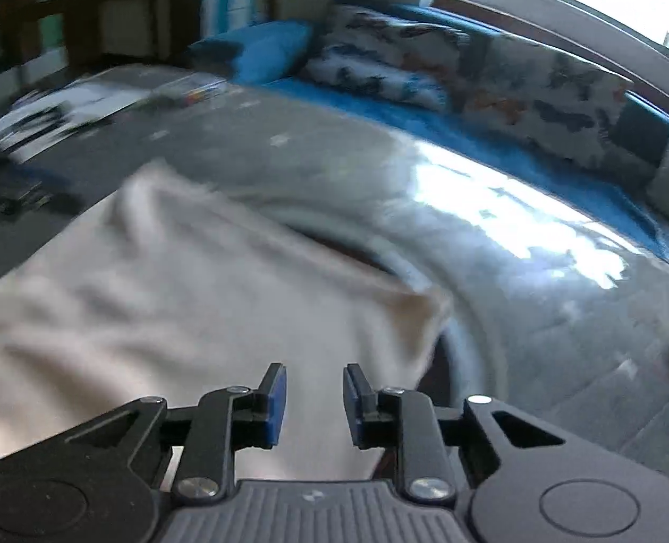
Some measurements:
Input: The surface at (x=237, y=34) — depth?
Output: about 1.29m
Input: At what distance from the camera does the surface at (x=356, y=207) appear?
Output: about 0.35m
Input: Between the surface at (x=398, y=97) and the surface at (x=426, y=107), what's the distance?
Output: about 0.11m
Input: Estimate the distance from the camera to the surface at (x=362, y=24).
Output: about 1.46m
Input: Which is the more distant of the surface at (x=268, y=473) and the surface at (x=398, y=97)?
Output: the surface at (x=398, y=97)
Input: Pick the farther one: the surface at (x=426, y=107) or the surface at (x=579, y=192).
Output: the surface at (x=426, y=107)
Input: Measure how far the surface at (x=356, y=207) and the surface at (x=579, y=192) are from each other.
Output: about 1.19m
